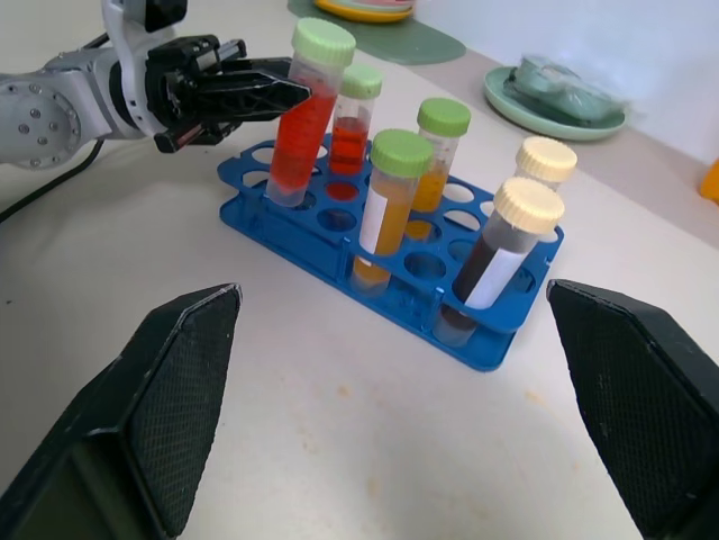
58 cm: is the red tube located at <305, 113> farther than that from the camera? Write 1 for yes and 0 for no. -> 0
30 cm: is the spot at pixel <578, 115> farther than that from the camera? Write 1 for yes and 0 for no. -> 1
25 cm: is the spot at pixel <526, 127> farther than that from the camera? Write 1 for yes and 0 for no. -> 1
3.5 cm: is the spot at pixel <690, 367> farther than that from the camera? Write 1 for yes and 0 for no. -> 1
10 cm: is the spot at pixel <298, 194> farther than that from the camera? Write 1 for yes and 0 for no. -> 1
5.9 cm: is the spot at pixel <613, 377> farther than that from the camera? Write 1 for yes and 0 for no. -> 1
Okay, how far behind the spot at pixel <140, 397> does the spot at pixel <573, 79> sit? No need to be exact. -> The spot at pixel <573, 79> is farther by 49 cm.
